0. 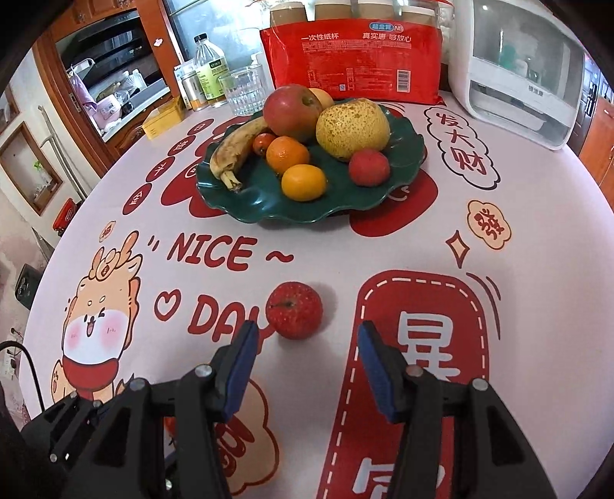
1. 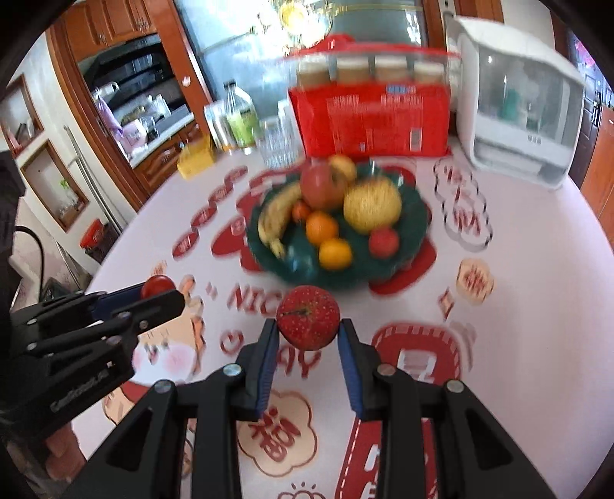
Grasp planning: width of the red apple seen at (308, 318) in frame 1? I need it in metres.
0.033

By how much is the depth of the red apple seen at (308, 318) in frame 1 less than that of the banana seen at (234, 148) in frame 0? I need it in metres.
0.094

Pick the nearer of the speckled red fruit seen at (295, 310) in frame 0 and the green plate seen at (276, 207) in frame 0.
speckled red fruit

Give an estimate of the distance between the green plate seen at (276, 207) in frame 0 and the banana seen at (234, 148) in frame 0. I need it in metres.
0.090

